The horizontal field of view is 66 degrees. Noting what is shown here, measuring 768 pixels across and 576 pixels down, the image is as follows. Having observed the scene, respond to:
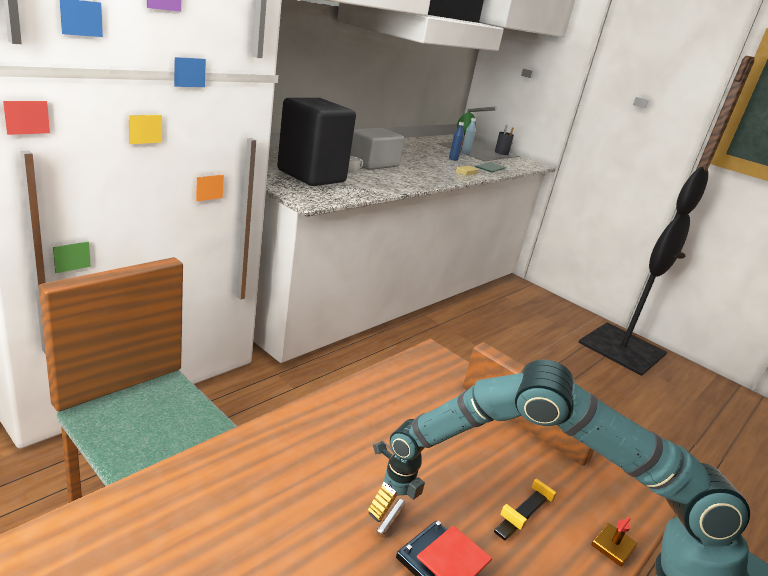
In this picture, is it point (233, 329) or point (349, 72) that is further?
point (349, 72)

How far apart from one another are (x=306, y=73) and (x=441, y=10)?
2.763ft

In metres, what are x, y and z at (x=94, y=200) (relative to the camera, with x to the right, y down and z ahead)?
(-1.030, -0.311, 2.093)

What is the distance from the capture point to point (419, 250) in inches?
140.37

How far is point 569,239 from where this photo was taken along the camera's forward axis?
4317mm

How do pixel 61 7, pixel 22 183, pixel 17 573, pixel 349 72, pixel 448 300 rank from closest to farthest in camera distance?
pixel 17 573 < pixel 61 7 < pixel 22 183 < pixel 349 72 < pixel 448 300

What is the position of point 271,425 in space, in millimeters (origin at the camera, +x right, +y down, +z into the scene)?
(-307, 375, 1604)

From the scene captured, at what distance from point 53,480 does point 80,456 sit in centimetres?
14.0

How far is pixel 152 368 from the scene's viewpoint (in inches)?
82.91

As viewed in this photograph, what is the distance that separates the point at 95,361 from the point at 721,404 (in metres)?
3.382

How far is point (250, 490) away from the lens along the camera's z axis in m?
1.394

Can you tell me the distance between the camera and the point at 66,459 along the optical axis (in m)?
1.999

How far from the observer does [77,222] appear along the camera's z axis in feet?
6.834

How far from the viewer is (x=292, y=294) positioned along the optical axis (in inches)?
114.58

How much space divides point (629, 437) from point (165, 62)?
1.900 meters

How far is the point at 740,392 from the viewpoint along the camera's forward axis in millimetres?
3669

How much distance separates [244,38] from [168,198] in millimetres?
680

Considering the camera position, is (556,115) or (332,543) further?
(556,115)

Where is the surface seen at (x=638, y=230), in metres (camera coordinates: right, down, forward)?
(1.714, -0.387, 3.962)

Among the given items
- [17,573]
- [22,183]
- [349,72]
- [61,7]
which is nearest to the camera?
[17,573]

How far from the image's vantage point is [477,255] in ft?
13.539

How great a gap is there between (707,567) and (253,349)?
8.202 ft

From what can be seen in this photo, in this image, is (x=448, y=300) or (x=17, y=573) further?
(x=448, y=300)
